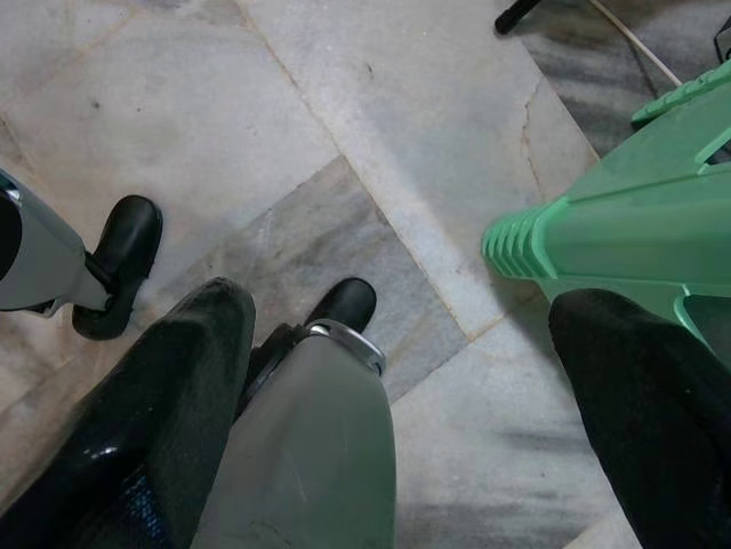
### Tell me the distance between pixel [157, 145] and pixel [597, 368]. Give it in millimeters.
646

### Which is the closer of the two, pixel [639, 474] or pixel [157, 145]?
pixel [639, 474]

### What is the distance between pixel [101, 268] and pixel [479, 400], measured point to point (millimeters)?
515

